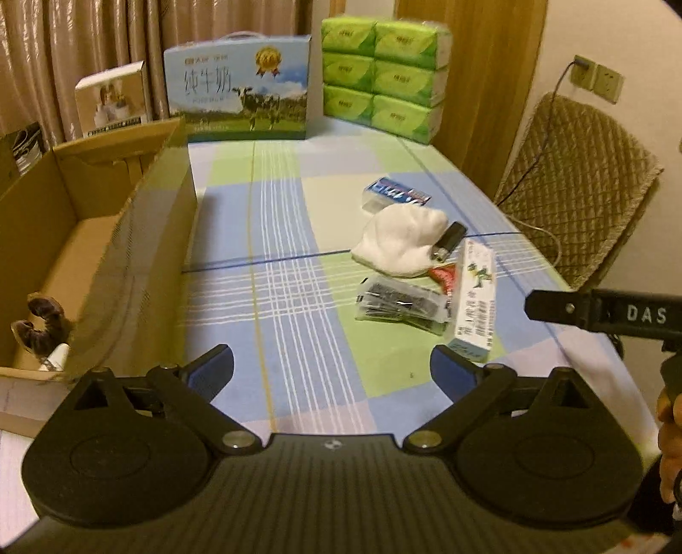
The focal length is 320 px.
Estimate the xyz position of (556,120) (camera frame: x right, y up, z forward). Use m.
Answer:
(0.608, 0.410, 0.635)

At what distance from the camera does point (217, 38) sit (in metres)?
1.02

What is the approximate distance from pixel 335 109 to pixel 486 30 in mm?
482

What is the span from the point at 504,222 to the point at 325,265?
0.30 meters

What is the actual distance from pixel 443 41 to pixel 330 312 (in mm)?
541

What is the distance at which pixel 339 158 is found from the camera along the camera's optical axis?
53.4cm

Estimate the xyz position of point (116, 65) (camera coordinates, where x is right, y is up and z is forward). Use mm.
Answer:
(-968, 920, 946)

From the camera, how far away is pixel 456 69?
65.2cm

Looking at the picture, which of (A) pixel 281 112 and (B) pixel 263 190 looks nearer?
(B) pixel 263 190

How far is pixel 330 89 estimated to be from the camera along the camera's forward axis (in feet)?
2.10

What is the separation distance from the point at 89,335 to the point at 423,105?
63.7cm

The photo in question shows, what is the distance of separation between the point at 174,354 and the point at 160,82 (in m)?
1.39

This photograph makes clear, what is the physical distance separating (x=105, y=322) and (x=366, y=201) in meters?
0.34

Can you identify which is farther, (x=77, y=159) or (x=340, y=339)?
(x=77, y=159)

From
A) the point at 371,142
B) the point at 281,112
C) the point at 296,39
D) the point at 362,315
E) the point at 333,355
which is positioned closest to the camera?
the point at 333,355

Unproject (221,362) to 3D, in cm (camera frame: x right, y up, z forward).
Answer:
(-4.5, -3.6, 11.9)

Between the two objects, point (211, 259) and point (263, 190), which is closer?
point (211, 259)

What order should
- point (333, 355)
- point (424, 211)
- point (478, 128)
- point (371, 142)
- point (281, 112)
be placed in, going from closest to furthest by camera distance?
point (333, 355) < point (424, 211) < point (281, 112) < point (371, 142) < point (478, 128)

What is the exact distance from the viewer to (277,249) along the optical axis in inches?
14.07

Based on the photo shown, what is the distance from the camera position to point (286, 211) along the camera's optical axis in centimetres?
41.1

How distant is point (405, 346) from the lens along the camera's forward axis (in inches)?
10.88

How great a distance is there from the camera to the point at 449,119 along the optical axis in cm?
75.7

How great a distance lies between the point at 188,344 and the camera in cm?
26.0
